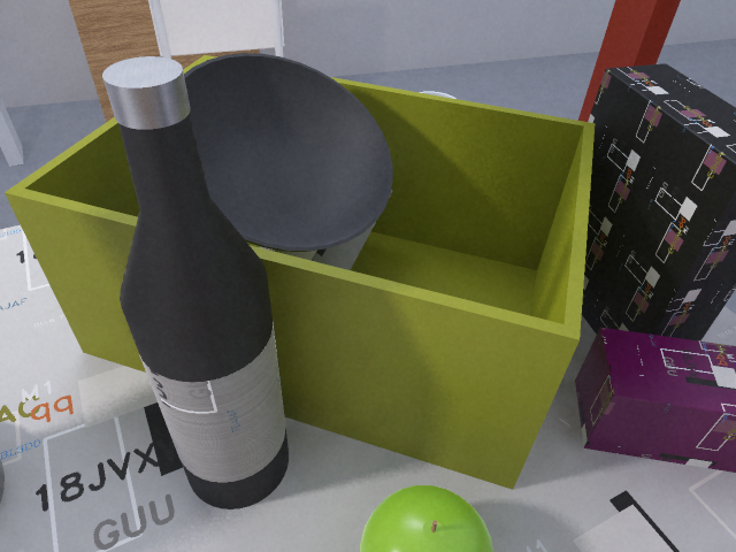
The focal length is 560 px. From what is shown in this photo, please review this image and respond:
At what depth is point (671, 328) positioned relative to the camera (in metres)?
0.454

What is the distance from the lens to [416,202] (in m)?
0.584

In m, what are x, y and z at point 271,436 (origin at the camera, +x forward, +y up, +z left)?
(0.366, -0.105, 0.063)

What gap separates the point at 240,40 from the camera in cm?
191.4

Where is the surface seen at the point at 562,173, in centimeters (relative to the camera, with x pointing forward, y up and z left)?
(51.0, 9.4, -17.8)

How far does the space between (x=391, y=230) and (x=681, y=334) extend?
0.977 feet

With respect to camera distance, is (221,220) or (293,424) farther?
(293,424)

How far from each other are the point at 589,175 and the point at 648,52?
165.2 centimetres

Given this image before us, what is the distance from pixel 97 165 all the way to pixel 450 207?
1.075 feet

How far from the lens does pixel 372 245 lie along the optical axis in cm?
61.1

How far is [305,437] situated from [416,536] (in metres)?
0.149

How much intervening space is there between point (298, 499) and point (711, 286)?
35.0 cm

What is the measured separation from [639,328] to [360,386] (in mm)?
248

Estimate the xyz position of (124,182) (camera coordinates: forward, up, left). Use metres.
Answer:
(0.479, 0.081, 0.209)

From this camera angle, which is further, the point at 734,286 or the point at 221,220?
the point at 734,286

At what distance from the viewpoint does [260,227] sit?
43.5cm

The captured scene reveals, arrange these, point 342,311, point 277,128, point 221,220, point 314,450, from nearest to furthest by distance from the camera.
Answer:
point 221,220 → point 342,311 → point 314,450 → point 277,128

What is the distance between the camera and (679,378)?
405 mm

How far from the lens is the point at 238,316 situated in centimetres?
27.9

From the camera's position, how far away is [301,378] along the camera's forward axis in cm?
40.9

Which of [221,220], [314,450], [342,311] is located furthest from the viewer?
[314,450]

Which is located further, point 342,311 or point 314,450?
point 314,450

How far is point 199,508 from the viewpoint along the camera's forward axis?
0.396 metres
